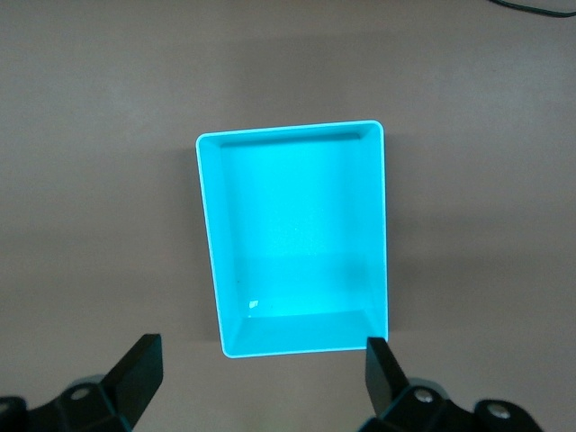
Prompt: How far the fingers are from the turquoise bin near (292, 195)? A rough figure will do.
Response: 40 cm away.

